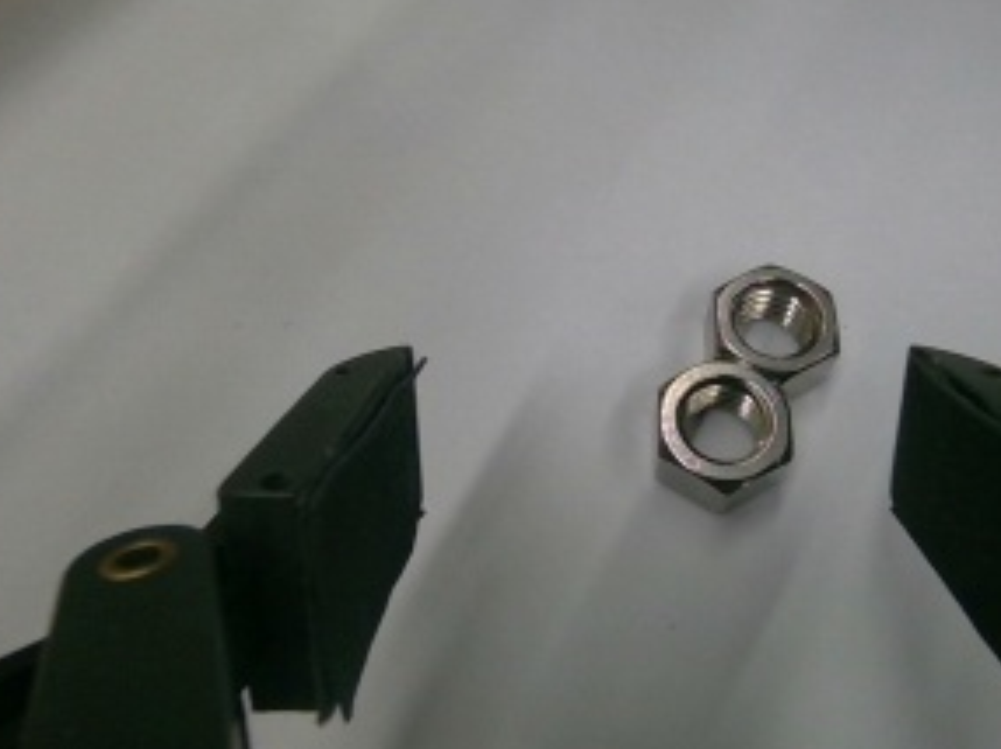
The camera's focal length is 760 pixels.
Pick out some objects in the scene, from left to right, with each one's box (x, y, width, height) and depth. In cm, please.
1. silver metal hex nut: [654, 360, 140, 154], 12.0 cm
2. silver metal hex nut: [707, 266, 133, 130], 12.8 cm

